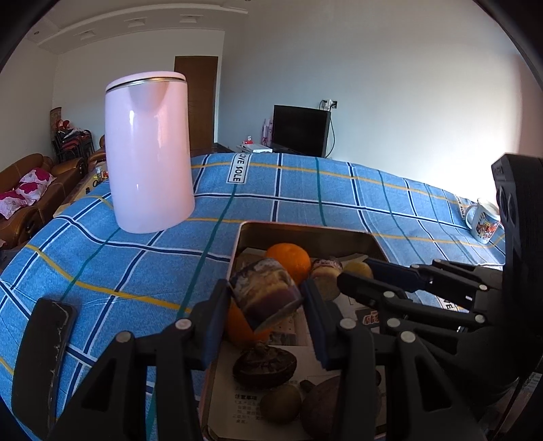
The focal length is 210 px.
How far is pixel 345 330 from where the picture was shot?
72 mm

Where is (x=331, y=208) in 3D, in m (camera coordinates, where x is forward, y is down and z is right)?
(0.351, -0.041, 0.116)

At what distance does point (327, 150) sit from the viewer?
166.0 centimetres

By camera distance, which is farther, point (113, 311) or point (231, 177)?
point (231, 177)

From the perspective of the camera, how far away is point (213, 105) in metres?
3.63

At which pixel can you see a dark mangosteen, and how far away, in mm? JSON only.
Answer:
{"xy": [265, 365], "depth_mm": 108}

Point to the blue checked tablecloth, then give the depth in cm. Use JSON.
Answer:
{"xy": [322, 190], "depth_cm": 37.9}

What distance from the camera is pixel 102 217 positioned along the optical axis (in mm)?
256

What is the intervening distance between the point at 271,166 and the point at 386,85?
1367 millimetres

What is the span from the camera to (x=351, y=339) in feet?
0.22

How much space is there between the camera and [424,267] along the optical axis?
0.12m

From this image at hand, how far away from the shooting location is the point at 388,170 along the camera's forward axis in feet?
4.07

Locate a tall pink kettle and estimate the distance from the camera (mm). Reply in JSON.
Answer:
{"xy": [149, 153], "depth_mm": 214}

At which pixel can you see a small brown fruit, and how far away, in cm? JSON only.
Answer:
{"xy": [280, 402], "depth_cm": 9.1}

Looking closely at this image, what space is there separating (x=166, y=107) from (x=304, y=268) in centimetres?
24.2

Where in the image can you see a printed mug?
[484,221]

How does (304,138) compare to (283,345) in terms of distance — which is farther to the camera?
(304,138)

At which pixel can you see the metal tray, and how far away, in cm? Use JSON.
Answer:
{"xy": [305, 231], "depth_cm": 21.9}

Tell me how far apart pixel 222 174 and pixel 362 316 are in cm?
33.6

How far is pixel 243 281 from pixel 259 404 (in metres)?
0.09

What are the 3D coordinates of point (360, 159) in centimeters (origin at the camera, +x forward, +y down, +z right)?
(142.1, -56.3, 73.9)

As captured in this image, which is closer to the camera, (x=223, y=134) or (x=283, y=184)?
(x=283, y=184)

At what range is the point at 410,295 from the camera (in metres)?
0.19
